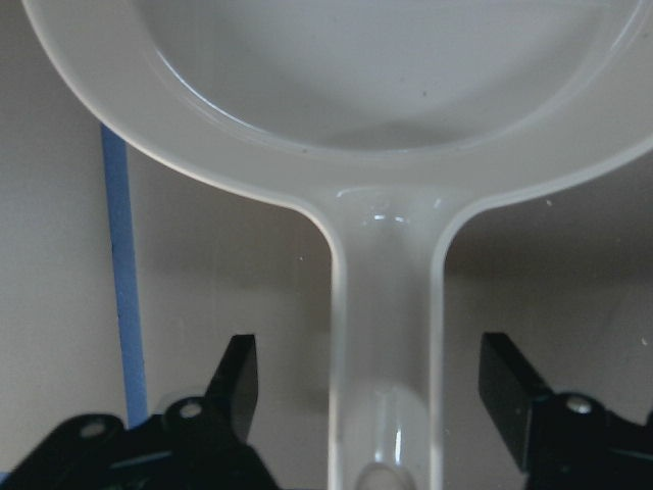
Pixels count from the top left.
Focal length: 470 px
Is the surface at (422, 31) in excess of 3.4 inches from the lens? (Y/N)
Y

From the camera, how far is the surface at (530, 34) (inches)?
6.4

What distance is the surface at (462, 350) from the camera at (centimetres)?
20.1

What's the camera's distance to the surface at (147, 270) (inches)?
8.0

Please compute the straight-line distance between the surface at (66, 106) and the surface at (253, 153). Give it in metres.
0.090

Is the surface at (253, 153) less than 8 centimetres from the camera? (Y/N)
N

